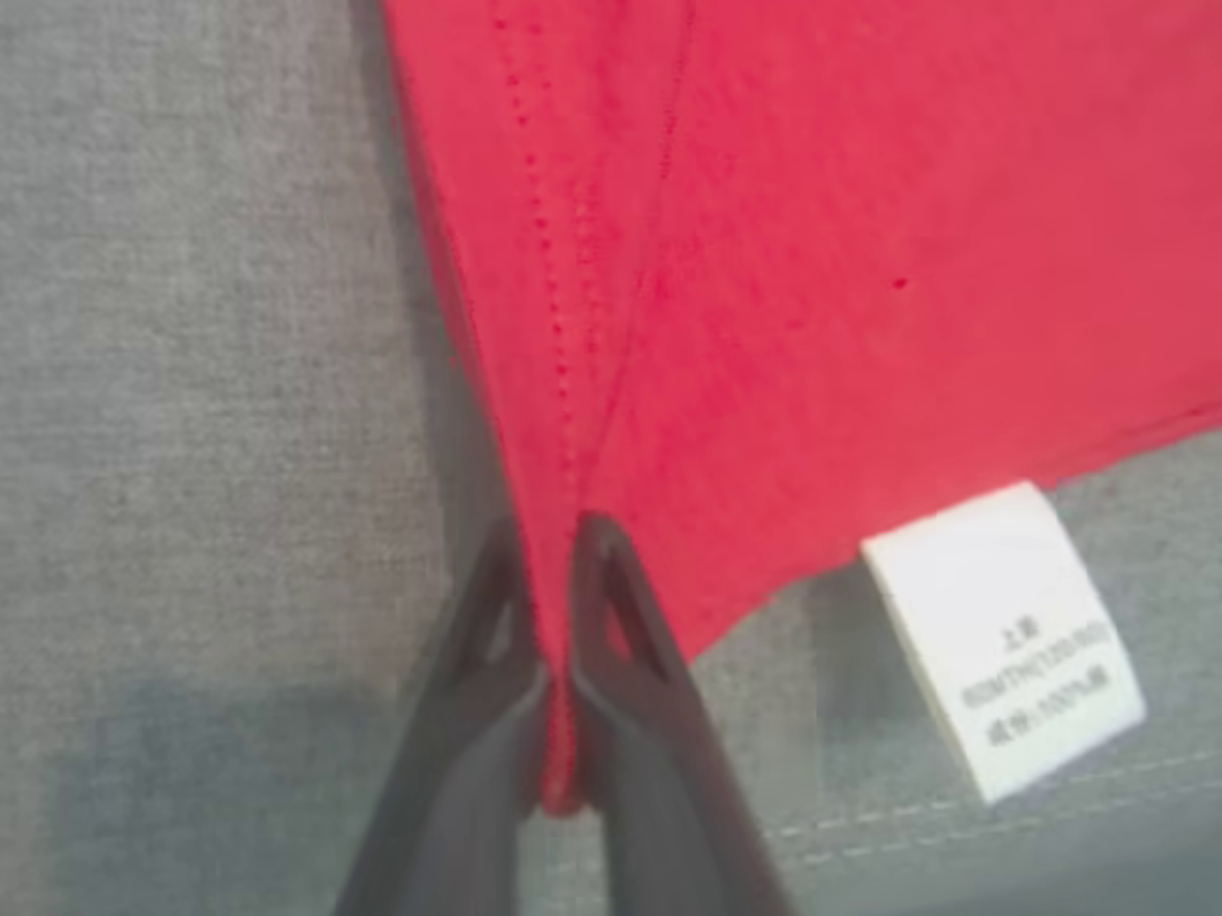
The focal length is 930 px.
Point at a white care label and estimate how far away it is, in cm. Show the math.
Location: (1005, 637)
Endpoints: (946, 513), (1070, 762)
Size in pixels = sqrt((1070 - 946)**2 + (762 - 513)**2) = 278 px
Real size ~ 3.3 cm
Distance from the camera = focal length * real size / size in pixels = 930 * 3.3 / 278 = 11.0 cm
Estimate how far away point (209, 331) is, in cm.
10.4
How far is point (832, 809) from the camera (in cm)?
12.9
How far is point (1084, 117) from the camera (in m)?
0.13
